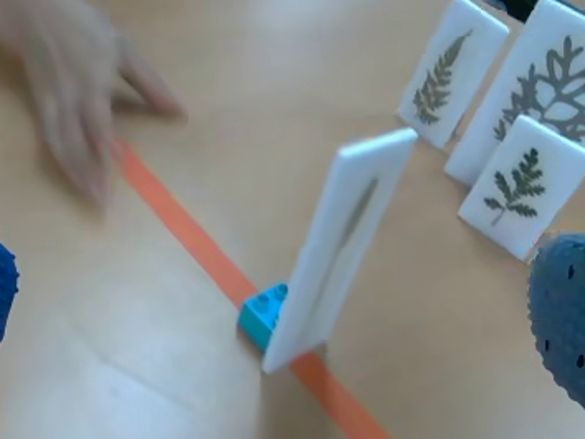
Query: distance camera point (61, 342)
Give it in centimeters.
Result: 32.9cm.
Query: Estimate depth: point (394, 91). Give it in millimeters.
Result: 625mm.
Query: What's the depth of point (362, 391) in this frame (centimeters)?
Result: 36.0cm.
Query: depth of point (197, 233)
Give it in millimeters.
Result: 415mm.
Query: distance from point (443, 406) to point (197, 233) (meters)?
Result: 0.179m.
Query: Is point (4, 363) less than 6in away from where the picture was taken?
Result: No.
